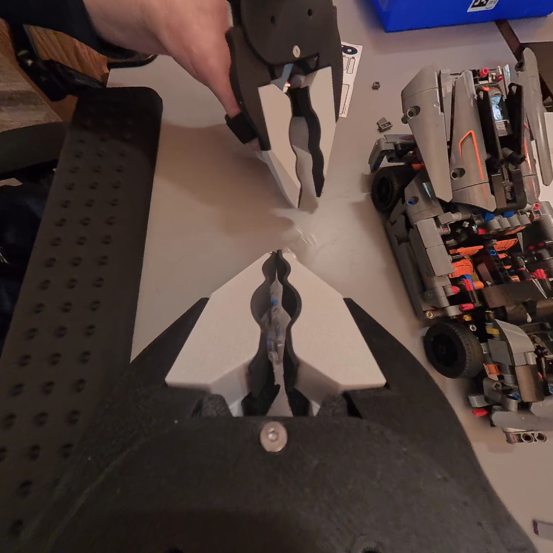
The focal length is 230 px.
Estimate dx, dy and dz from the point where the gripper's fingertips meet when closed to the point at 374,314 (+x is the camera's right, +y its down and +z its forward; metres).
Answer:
(0.092, 0.051, 0.067)

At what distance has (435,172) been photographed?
0.598 feet

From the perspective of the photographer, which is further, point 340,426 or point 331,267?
point 331,267

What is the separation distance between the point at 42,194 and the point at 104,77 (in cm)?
32.8

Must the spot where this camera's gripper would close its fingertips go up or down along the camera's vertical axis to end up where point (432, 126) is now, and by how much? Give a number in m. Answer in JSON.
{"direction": "up", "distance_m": 0.101}

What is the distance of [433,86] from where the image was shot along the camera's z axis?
17.7 cm

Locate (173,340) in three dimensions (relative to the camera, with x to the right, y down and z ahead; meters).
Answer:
(-0.034, 0.021, 0.076)

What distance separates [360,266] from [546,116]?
1.054ft

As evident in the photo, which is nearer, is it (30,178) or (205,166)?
(205,166)

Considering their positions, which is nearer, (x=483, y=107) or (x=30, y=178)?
(x=483, y=107)

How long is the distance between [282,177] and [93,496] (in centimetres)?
21.3

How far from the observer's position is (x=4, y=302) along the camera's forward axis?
0.723 feet

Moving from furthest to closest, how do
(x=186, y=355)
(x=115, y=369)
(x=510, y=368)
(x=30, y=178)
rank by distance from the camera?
(x=30, y=178), (x=115, y=369), (x=510, y=368), (x=186, y=355)

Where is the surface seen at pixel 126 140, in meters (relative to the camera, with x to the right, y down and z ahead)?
(-0.170, -0.155, 0.263)

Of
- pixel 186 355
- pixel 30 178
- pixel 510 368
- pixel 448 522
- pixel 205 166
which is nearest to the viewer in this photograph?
pixel 448 522

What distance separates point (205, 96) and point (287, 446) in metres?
0.397

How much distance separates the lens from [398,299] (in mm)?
223

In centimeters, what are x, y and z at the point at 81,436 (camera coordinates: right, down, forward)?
(-14.5, 11.8, 17.2)

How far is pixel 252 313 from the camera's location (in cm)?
8.7

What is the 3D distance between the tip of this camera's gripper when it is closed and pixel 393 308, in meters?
0.138

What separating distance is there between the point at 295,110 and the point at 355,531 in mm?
264

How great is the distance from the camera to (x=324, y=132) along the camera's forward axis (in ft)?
0.677

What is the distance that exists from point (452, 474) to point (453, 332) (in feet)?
0.540

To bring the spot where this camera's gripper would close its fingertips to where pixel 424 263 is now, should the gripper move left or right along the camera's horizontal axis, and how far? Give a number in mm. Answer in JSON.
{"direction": "right", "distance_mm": 123}

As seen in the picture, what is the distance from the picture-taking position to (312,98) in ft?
0.619

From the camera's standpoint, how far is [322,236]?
0.806ft

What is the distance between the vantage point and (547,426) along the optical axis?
165mm
